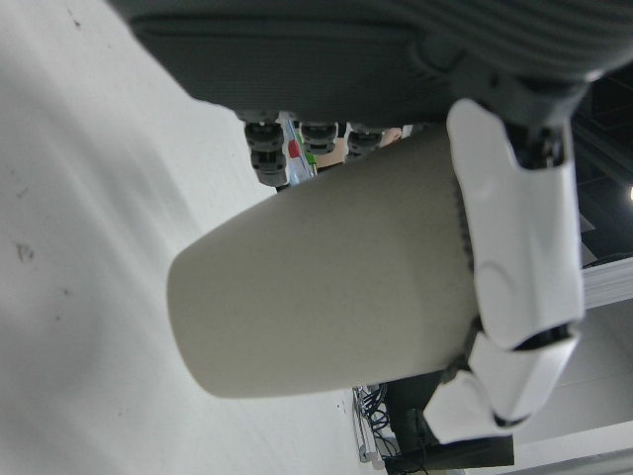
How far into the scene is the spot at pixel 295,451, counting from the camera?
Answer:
around 40 cm
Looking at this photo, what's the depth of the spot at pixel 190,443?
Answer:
around 24 cm
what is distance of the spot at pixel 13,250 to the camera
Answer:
around 16 cm
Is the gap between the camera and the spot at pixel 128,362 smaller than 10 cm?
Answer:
no
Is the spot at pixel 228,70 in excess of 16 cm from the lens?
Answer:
no
